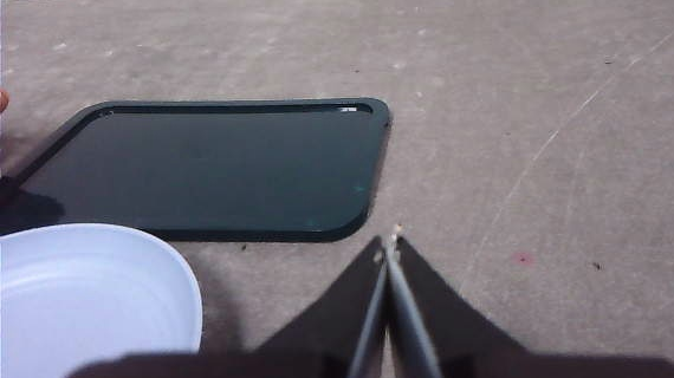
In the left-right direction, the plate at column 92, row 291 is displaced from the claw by 16.3 centimeters to the left.
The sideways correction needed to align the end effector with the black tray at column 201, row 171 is 13.1 centimeters to the left.
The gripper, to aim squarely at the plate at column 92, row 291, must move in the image down.
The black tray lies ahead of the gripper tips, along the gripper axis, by 23.8 centimeters.
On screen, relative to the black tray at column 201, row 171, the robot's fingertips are lower.
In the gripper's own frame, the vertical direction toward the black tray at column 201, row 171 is down.
